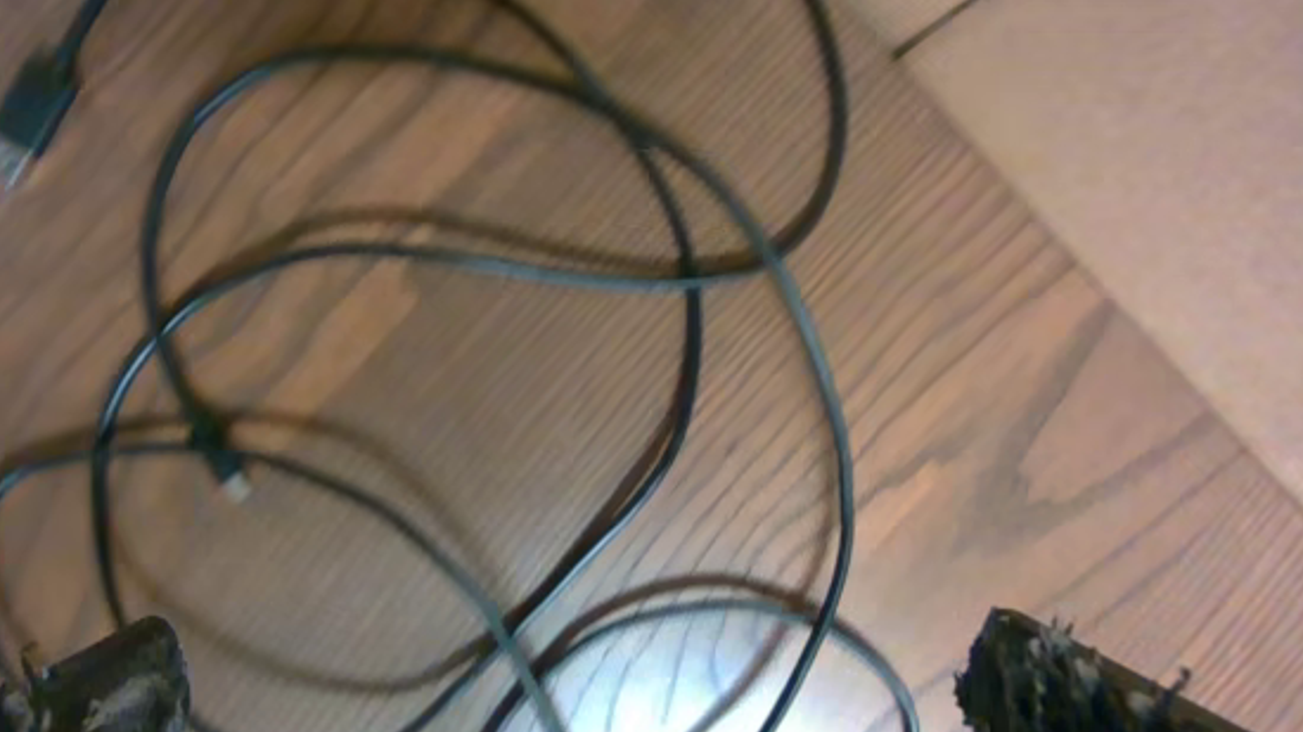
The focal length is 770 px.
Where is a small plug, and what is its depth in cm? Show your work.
Position in the image: (43, 91)
Edge pixels: (2, 106), (53, 135)
Apparent size = sqrt((53 - 2)^2 + (135 - 106)^2) = 59 px
Real size ≈ 1.8 cm
Depth = focal length * real size / apparent size = 770 * 1.8 / 59 = 23.5 cm
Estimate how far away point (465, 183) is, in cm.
26.0
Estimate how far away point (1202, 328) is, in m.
0.269
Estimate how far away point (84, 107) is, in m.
0.246
